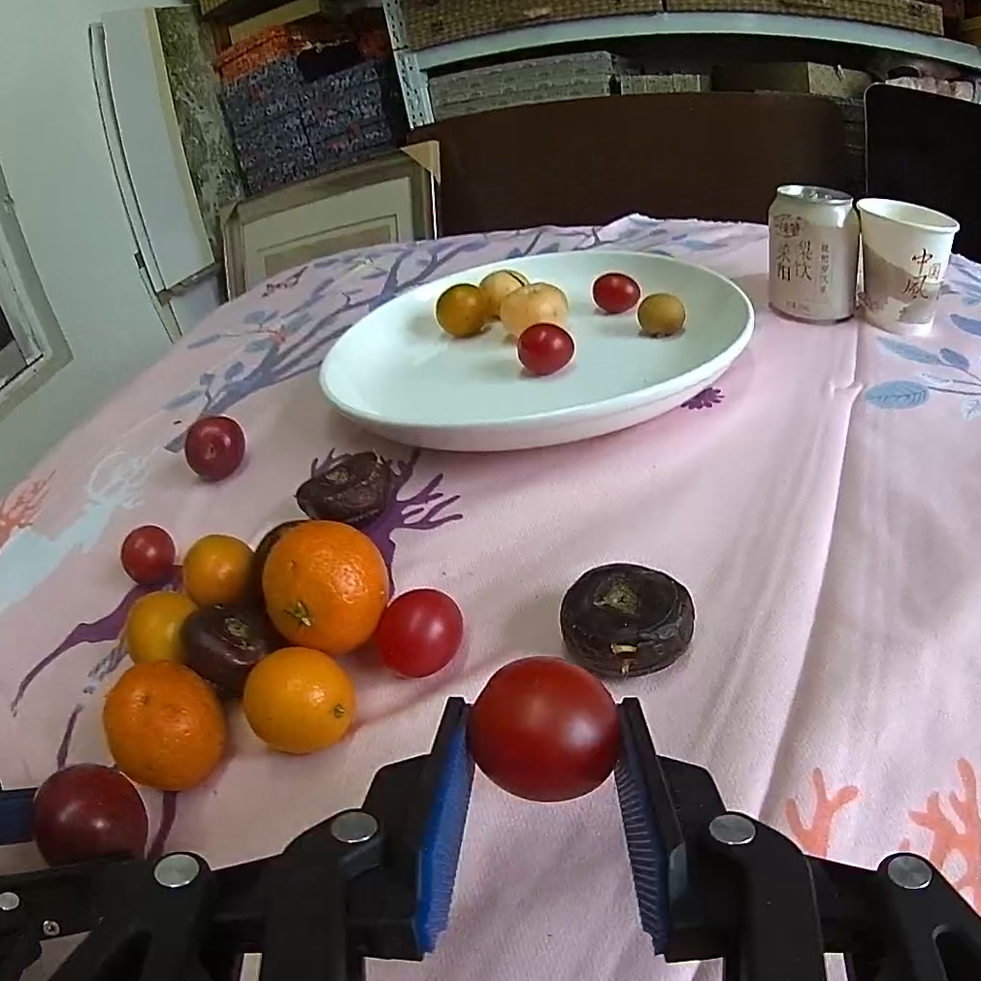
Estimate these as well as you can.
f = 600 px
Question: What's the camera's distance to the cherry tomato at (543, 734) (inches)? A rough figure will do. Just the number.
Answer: 4

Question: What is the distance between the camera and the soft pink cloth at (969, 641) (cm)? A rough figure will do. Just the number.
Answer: 17

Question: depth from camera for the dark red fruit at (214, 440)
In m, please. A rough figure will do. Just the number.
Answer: 0.30

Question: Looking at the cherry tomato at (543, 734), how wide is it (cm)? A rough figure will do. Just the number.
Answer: 3

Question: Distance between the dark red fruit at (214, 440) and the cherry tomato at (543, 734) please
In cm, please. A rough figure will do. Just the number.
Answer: 29

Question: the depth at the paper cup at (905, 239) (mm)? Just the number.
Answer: 278

